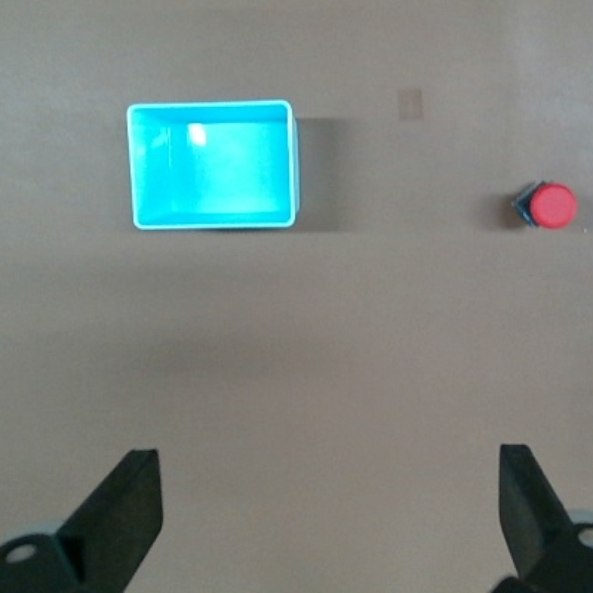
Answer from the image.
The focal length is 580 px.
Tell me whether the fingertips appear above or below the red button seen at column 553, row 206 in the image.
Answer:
below
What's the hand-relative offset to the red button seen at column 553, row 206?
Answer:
right 165 millimetres, up 65 millimetres, forward 327 millimetres
